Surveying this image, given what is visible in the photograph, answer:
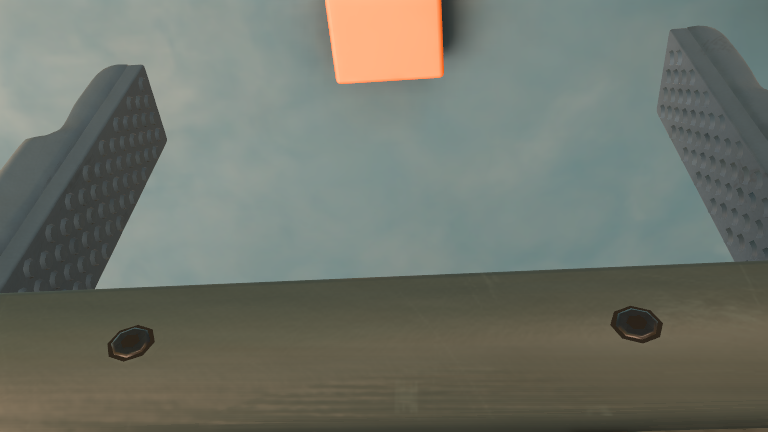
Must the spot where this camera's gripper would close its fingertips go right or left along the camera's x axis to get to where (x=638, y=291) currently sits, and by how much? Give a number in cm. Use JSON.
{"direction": "right", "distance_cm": 2.2}

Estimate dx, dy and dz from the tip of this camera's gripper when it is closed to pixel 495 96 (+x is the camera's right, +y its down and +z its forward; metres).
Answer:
(0.045, -0.024, 0.160)

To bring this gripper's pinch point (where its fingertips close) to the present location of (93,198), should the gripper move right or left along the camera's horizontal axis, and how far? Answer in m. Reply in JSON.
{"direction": "left", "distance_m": 0.057}

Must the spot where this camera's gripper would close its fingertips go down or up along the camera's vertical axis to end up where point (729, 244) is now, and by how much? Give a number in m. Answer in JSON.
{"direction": "down", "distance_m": 0.033}

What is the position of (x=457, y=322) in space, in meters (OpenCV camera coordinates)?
(0.007, 0.011, 0.073)

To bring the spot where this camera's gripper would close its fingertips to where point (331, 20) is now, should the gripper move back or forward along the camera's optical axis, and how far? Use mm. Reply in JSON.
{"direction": "forward", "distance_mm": 120}

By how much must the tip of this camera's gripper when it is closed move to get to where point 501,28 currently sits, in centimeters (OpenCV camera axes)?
(4.4, -4.9, 14.1)

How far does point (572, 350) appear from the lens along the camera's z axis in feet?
0.227

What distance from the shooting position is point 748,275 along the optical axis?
0.075 metres

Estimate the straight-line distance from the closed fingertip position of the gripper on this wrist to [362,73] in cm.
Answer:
13.7

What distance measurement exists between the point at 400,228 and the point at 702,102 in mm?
243

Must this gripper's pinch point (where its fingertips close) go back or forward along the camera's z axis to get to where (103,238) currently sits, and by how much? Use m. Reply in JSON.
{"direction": "back", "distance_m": 0.027}

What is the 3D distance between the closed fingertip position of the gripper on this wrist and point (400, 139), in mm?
176

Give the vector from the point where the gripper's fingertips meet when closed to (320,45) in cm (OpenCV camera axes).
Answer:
(-3.1, -4.4, 14.8)

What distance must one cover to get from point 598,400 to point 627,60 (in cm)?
27.2

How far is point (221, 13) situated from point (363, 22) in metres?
0.063

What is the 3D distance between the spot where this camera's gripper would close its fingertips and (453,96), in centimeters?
16.5

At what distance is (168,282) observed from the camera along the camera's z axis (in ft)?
1.303

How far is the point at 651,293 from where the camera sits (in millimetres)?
74

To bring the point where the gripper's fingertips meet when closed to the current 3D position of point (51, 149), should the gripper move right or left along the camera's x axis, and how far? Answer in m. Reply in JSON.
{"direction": "left", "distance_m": 0.064}
